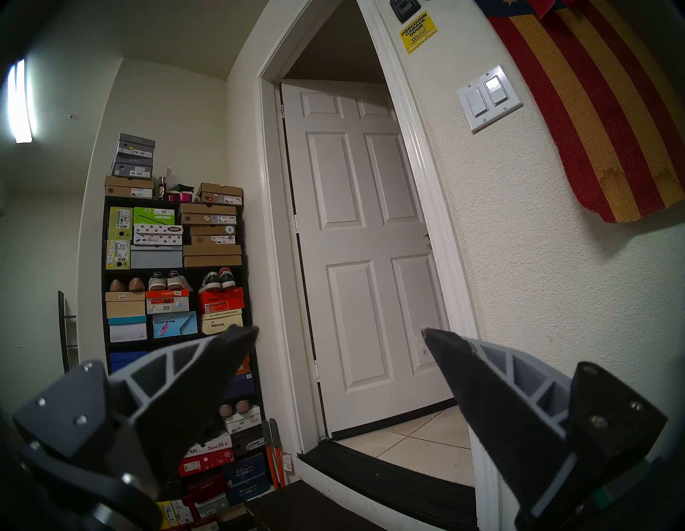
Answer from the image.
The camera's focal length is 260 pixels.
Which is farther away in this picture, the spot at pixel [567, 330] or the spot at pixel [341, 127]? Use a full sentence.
Of the spot at pixel [567, 330] and the spot at pixel [341, 127], the camera is farther from the spot at pixel [341, 127].
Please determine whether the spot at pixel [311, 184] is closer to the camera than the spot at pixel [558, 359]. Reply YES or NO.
NO.
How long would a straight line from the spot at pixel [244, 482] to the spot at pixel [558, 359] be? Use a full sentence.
The distance from the spot at pixel [244, 482] to the spot at pixel [558, 359] is 1521 mm.
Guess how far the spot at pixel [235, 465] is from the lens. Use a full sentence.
In this image, the depth of the spot at pixel [235, 465] is roughly 1177 mm.
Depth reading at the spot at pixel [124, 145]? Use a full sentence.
From the viewpoint of this photo, the spot at pixel [124, 145] is 1157 mm away.
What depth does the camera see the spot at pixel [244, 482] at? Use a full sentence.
Looking through the camera, the spot at pixel [244, 482] is about 1173 mm away.
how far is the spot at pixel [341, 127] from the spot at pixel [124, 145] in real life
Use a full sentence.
The spot at pixel [124, 145] and the spot at pixel [341, 127] sit about 1200 mm from each other.
